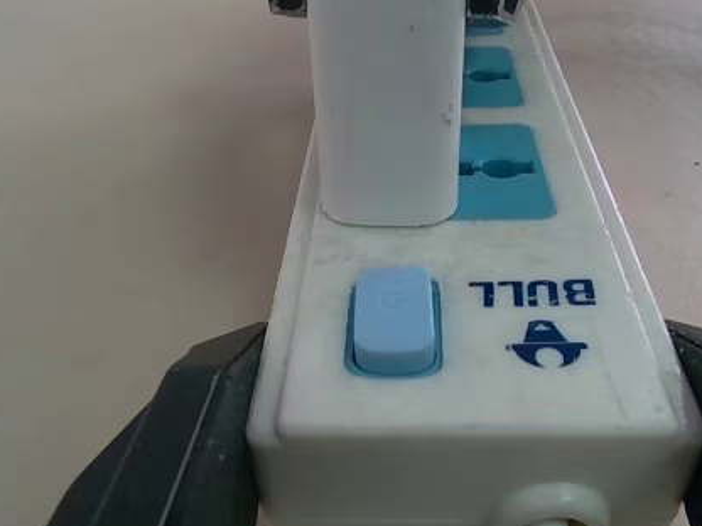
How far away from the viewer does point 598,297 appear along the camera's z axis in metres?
0.093

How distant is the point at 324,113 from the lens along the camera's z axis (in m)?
0.099

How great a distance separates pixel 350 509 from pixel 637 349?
0.044 metres

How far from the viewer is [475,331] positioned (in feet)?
0.297

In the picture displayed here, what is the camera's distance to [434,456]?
8.1cm

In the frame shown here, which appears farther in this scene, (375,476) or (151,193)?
(151,193)

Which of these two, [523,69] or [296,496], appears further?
[523,69]

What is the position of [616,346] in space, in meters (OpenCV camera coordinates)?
(0.035, 0.011, 0.086)

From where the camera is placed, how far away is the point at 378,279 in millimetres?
93

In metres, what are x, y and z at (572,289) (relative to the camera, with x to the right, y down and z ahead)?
(0.032, 0.004, 0.095)

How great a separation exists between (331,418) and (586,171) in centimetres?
6.8

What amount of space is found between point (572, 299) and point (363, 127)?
3.9 cm

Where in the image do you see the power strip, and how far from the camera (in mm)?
[599,253], 100 mm

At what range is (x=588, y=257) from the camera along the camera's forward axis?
0.100 metres

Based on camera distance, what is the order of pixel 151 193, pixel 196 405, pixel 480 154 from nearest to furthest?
pixel 196 405 < pixel 480 154 < pixel 151 193

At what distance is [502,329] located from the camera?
90 millimetres

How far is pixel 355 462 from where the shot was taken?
0.268ft

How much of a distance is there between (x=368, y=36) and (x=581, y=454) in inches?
2.37
